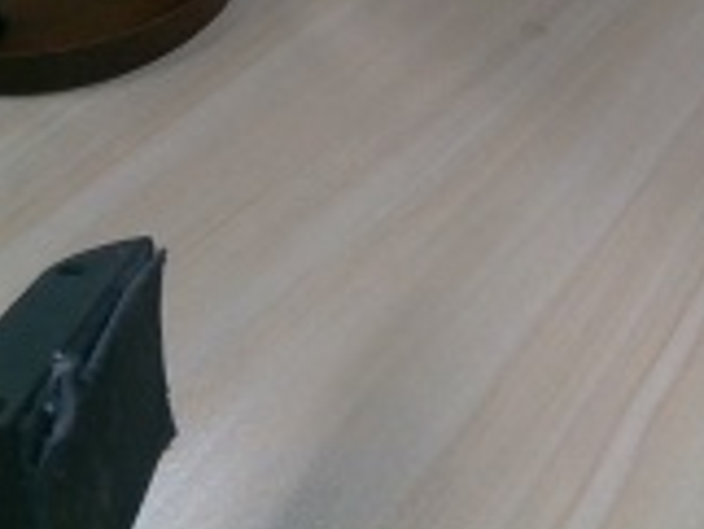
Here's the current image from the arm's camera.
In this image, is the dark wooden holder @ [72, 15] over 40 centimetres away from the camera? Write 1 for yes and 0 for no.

0

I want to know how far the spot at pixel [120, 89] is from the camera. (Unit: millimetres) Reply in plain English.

Looking through the camera, the spot at pixel [120, 89] is about 194 millimetres away.

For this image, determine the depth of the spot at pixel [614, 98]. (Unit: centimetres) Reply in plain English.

The camera is separated from the spot at pixel [614, 98] by 22 centimetres.

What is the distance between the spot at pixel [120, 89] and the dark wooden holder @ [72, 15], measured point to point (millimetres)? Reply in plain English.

The distance from the spot at pixel [120, 89] to the dark wooden holder @ [72, 15] is 17 millimetres.

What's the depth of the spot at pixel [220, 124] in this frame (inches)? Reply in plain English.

The estimated depth of the spot at pixel [220, 124] from the camera is 8 inches.

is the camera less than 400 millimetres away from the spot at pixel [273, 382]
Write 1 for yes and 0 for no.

1

